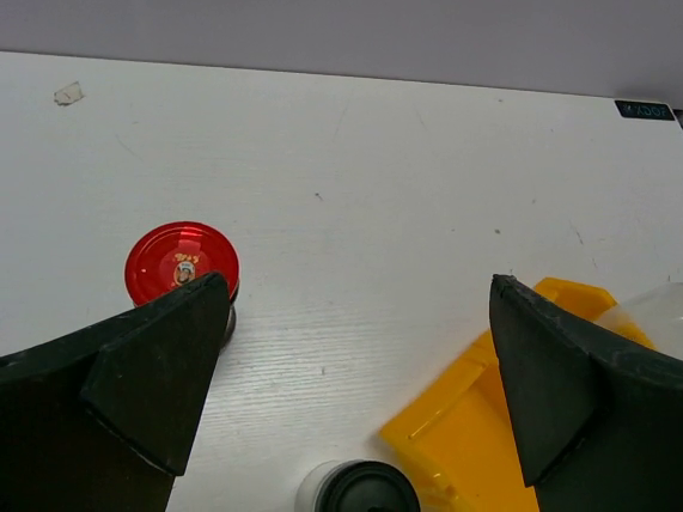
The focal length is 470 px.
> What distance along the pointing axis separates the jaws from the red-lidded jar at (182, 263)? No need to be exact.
0.08 m.
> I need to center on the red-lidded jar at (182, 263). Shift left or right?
Left.
